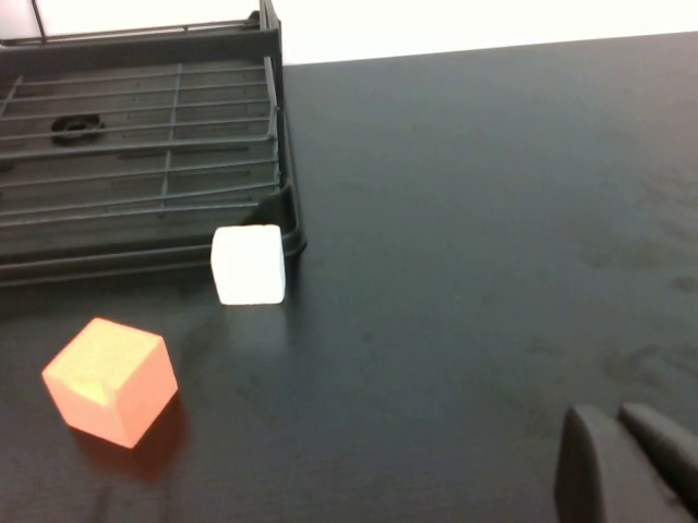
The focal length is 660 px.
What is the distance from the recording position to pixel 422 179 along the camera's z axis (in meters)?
0.485

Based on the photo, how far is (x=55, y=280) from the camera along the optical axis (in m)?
0.394

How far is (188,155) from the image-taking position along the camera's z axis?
1.603ft

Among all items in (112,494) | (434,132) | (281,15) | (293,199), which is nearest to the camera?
(112,494)

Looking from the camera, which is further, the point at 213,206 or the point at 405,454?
the point at 213,206

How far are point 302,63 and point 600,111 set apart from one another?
28.6cm

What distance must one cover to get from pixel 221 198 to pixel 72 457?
0.195m

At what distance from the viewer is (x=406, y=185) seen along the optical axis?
479 mm

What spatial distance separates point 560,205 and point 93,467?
0.337 m

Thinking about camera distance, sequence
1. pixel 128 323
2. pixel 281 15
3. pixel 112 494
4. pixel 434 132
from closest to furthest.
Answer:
pixel 112 494 → pixel 128 323 → pixel 434 132 → pixel 281 15

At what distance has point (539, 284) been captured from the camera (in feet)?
1.307

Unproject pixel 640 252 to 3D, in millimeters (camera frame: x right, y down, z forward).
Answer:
(186, -15, 423)

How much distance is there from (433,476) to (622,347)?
0.136 meters

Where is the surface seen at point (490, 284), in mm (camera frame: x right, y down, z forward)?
(86, 6, 398)

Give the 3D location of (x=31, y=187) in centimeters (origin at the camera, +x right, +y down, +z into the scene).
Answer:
(-21.4, -6.0, 45.2)

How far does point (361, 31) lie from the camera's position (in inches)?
26.07

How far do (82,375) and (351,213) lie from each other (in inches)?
8.60

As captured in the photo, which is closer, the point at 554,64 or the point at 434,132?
the point at 434,132

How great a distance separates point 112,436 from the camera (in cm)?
30.6

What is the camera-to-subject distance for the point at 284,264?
411 mm

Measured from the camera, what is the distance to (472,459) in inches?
12.04

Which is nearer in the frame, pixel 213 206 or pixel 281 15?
pixel 213 206

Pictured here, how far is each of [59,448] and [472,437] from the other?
192 millimetres
